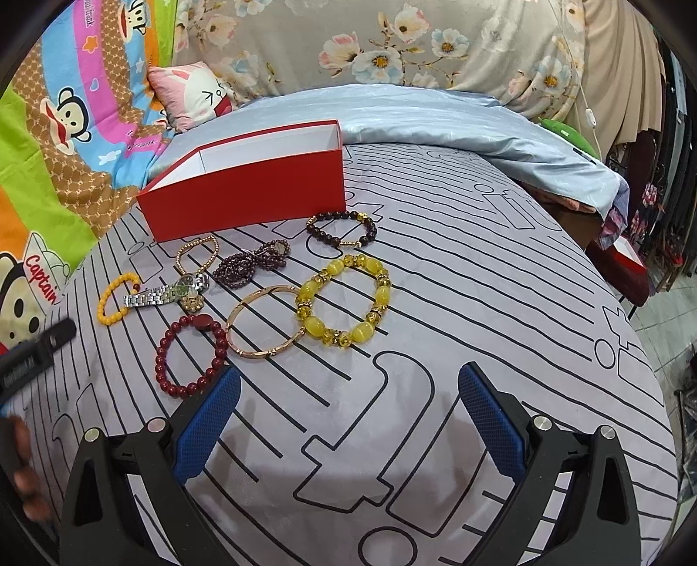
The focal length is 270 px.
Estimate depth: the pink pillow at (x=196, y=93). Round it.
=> 27in or so.
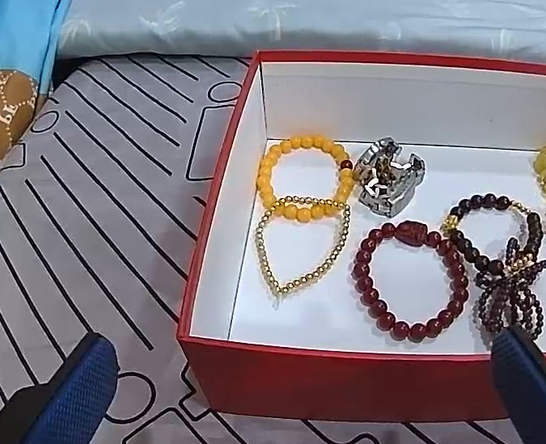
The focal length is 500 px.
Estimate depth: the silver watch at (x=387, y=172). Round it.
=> 11in or so.
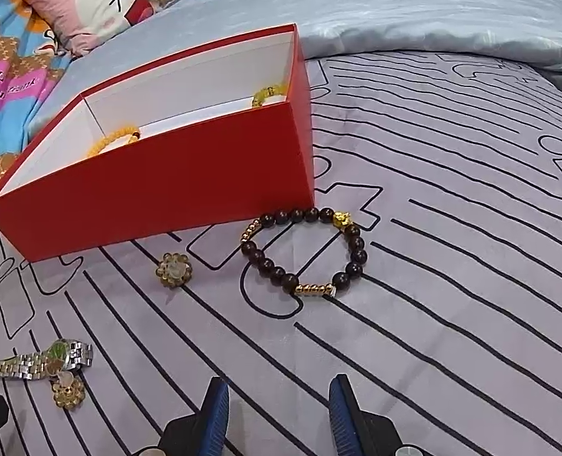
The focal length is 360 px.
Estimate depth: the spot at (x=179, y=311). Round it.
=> 7in or so.
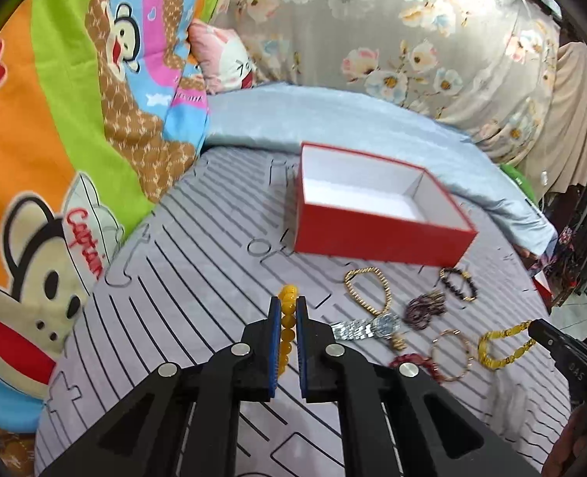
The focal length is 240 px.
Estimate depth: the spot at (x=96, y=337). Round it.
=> 6in or so.
